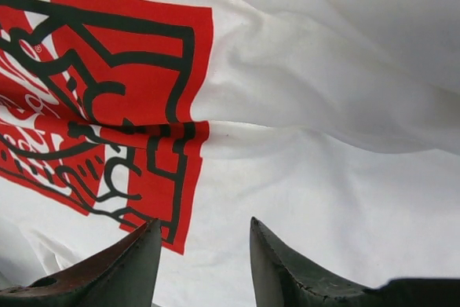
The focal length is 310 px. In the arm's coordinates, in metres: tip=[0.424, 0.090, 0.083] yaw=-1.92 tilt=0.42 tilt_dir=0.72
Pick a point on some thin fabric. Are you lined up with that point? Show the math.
Thin fabric: at (202, 115)
Spot straight below the gripper: (245, 155)
Gap right in the image ~ -0.024 m
Gap up in the image ~ 0.028 m
Image right, in the arm's axes = (cos(yaw), sin(yaw)) = (cos(-1.92), sin(-1.92)) = (-0.342, -0.940)
Image up, in the arm's axes = (-sin(yaw), cos(yaw)) = (0.940, -0.342)
Move = gap right * image right + gap up * image up = -0.024 * (-0.342, -0.940) + 0.028 * (0.940, -0.342) = (0.035, 0.013) m
Goal = tip + move = (0.424, 0.090) + (0.035, 0.013) = (0.459, 0.103) m
Distance to move = sqrt(0.035**2 + 0.013**2) = 0.037 m
Lined up (within 0.02 m)? 0.037 >= 0.02, so no
